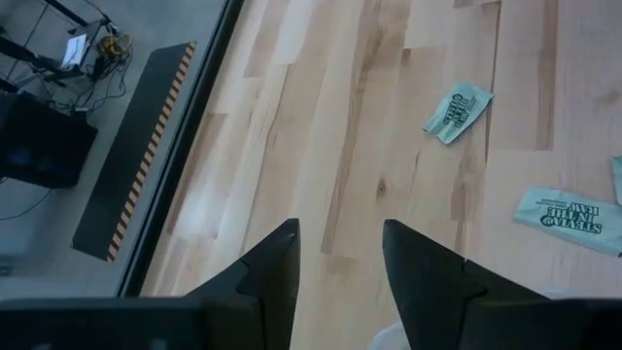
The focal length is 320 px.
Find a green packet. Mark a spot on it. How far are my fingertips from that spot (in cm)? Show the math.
Where the fingertips would meet: at (343, 233), depth: about 11.0 cm
Green packet: at (463, 105), depth: about 27.3 cm
Ahead = object depth - fingertip depth = 27.3 - 11.0 = 16.3 cm
Right of the fingertips: about 12.0 cm
Down from the fingertips: about -8.2 cm
Distance = sqrt(ahead^2 + right^2 + down^2) = sqrt(16.3^2 + 12.0^2 + (-8.2)^2) = 21.8 cm
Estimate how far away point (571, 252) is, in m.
0.21
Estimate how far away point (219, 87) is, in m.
0.45
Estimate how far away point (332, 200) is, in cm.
30.8
